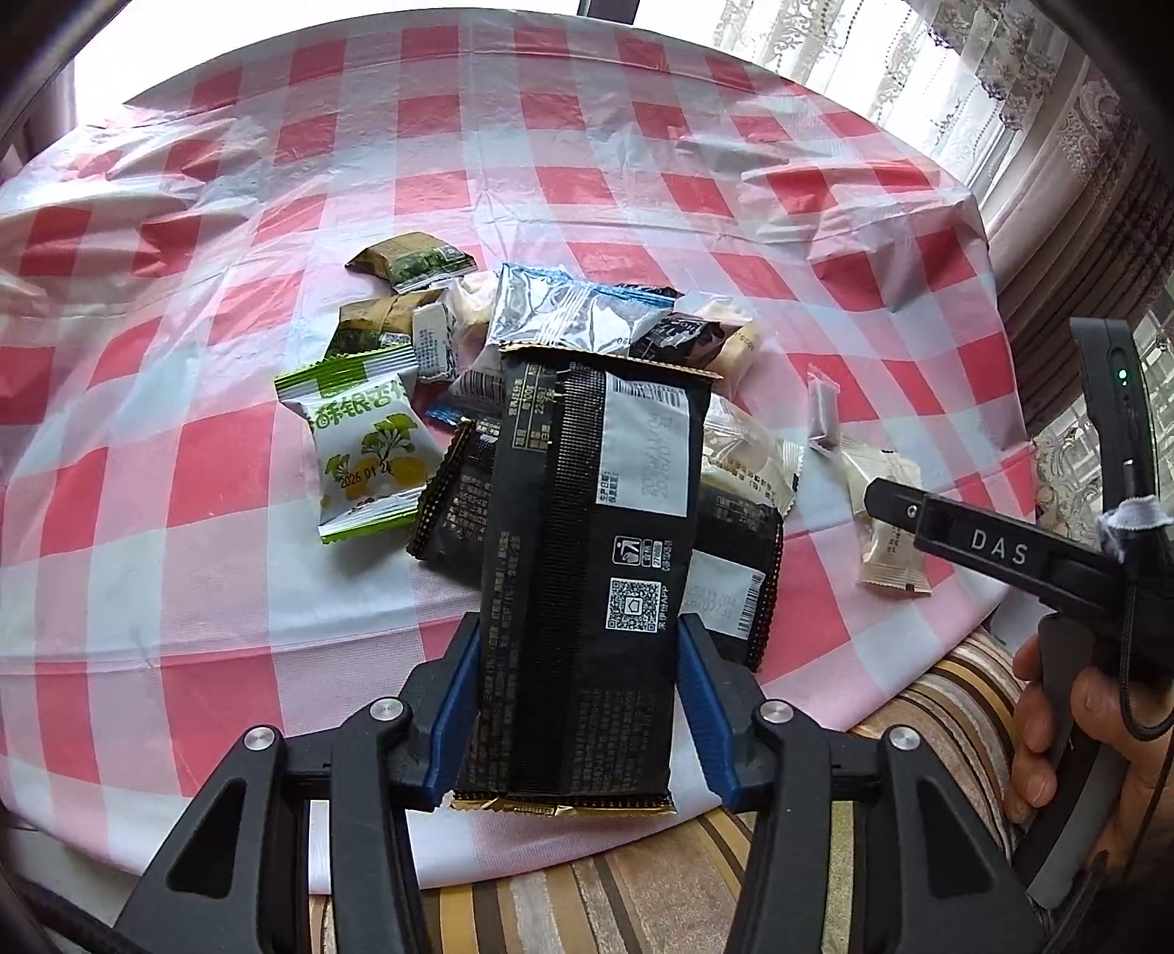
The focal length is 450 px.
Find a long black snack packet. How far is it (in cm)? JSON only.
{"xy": [596, 465], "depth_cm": 11.2}
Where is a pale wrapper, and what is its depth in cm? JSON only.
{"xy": [890, 561], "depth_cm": 18.0}
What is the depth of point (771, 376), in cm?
23.6
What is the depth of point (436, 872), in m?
0.103
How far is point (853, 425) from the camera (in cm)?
23.5
